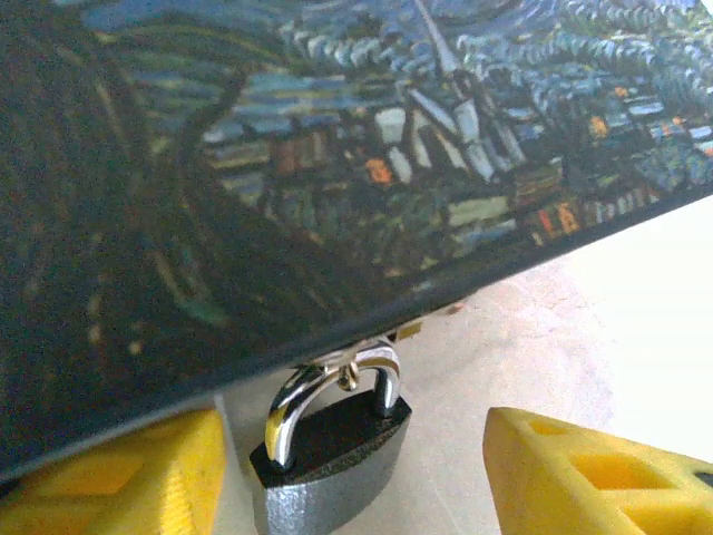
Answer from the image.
Input: What distance is the spot at (384, 490) from the camera at? Answer in a sentence.
Output: The depth is 10.6 cm.
Input: Tell me how far into the scene the spot at (514, 419) sits, measured from the camera. Tell me briefly.
Output: 8.2 cm.
Input: From the viewpoint of this shot, is the spot at (150, 427) under 10 cm away? Return a boolean.
Output: true
Input: Does the camera see the spot at (90, 463) at a greater distance than the spot at (514, 404)? Return a boolean.
Output: false
Input: camera to the spot at (558, 458) distance pls
Tell me briefly.
Output: 6.8 cm or so.
Input: Quick check: how far is the spot at (150, 427) from the spot at (514, 404)? Tell me briefly.
Output: Around 9.8 cm.
Input: Measure the straight-line distance from the spot at (558, 458) to the spot at (384, 490). Answer in a sentence.
Output: I'd say 5.2 cm.
Input: Let me know the depth of the spot at (182, 474). Answer in a sentence.
Output: I'd say 7.1 cm.
